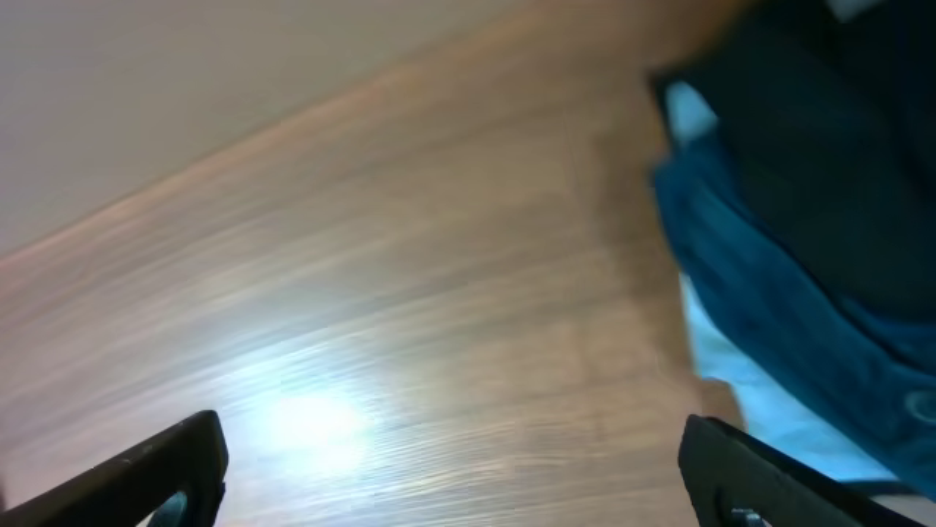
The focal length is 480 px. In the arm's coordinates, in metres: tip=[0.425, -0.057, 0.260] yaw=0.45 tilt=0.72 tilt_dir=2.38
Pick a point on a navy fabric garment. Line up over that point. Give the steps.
Navy fabric garment: pixel (837, 365)
Spot straight below the gripper: (571, 393)
Gap right in the picture ≈ 0.132 m
Gap up in the picture ≈ 0.018 m
Picture right, in the arm's axes = (cos(yaw), sin(yaw)) = (cos(0.45), sin(0.45)) = (0.900, 0.435)
Picture up, in the arm's axes = (-sin(yaw), cos(yaw)) = (-0.435, 0.900)
Move = gap right × picture right + gap up × picture up = 0.132 × (0.900, 0.435) + 0.018 × (-0.435, 0.900) = (0.111, 0.074) m
Goal = tip + move = (0.425, -0.057) + (0.111, 0.074) = (0.536, 0.017) m
Distance to move = √(0.111² + 0.074²) = 0.133 m
Lined up before the move (within 0.02 m)? 0.133 ≥ 0.02, so no
